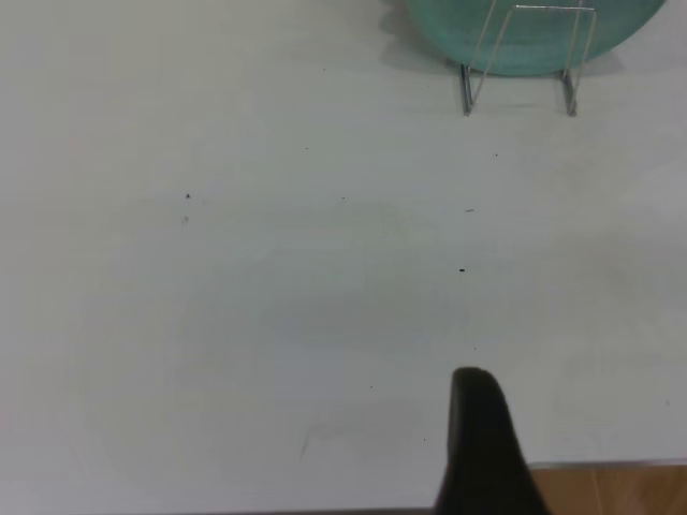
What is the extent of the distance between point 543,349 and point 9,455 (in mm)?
351

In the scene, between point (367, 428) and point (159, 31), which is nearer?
point (367, 428)

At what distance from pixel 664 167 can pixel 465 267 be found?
179 mm

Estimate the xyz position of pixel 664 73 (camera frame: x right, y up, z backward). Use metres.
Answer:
(0.259, 0.159, -0.547)

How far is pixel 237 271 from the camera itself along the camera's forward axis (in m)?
0.471

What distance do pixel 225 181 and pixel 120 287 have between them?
11.0 centimetres

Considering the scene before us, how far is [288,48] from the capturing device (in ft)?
1.840

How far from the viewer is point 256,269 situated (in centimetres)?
47.2

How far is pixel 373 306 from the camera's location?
0.459m

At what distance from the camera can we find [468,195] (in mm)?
498

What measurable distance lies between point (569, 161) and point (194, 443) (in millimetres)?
343

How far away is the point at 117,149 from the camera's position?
0.517 metres

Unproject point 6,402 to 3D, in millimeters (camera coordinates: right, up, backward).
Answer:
(-223, -89, -430)

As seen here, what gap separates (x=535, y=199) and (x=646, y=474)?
204mm

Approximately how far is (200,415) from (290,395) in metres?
0.059

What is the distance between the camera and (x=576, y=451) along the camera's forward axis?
1.366 ft

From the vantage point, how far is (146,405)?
0.429m

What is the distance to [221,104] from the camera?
21.08 inches

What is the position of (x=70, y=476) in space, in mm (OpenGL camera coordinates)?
(-173, -131, -410)

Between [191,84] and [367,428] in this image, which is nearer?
[367,428]
